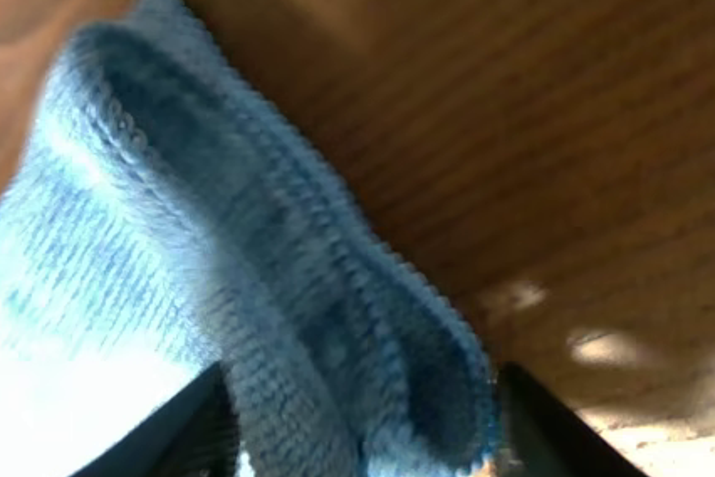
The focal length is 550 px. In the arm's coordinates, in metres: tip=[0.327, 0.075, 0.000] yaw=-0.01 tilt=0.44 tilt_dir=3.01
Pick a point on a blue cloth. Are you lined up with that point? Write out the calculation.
Blue cloth: pixel (175, 251)
Going straight down, the gripper lands at: (361, 404)
Error right in the picture ≈ -0.033 m
Error up in the picture ≈ 0.025 m
Picture right, in the arm's axes = (cos(yaw), sin(yaw)) = (cos(-0.01), sin(-0.01)) = (1.000, -0.010)
Picture up, in the arm's axes = (-sin(yaw), cos(yaw)) = (0.010, 1.000)
Move = error right × picture right + error up × picture up = -0.033 × (1.000, -0.010) + 0.025 × (0.010, 1.000) = (-0.033, 0.025) m
New position = tip + move = (0.327, 0.075) + (-0.033, 0.025) = (0.294, 0.100) m
Length of the move = √((-0.033)² + 0.025²) = 0.041 m
Lined up (within 0.02 m)? 0.041 ≥ 0.02, so no
